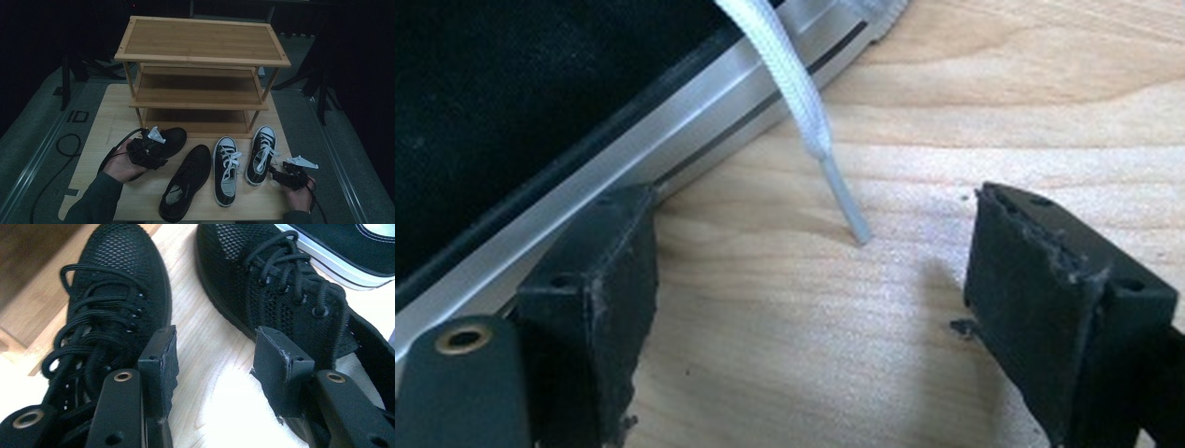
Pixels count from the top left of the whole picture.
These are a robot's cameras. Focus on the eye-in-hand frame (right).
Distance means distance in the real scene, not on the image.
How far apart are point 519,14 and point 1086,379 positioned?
0.08 m

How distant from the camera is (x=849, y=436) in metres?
0.10

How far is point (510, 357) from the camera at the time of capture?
0.06 metres

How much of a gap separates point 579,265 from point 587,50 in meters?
0.03

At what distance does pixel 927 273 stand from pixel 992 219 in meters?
0.03

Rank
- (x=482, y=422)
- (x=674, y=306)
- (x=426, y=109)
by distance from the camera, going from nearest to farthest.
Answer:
(x=482, y=422) → (x=426, y=109) → (x=674, y=306)

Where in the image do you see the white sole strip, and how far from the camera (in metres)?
(631, 163), 0.094 metres

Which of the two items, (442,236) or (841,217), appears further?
(841,217)

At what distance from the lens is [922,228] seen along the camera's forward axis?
0.391 ft

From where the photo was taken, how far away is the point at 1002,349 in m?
0.09

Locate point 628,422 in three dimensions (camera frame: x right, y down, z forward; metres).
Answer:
(-0.027, 0.033, 0.097)

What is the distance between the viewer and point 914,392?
0.10m

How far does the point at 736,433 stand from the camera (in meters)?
0.10

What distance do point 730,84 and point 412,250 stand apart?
0.185 feet

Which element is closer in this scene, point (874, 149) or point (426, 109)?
point (426, 109)

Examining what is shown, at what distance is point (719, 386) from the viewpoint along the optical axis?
103 millimetres

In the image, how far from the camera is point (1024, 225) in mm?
81

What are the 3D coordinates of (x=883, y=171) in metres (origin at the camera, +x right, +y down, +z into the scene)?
(0.020, -0.011, 0.125)
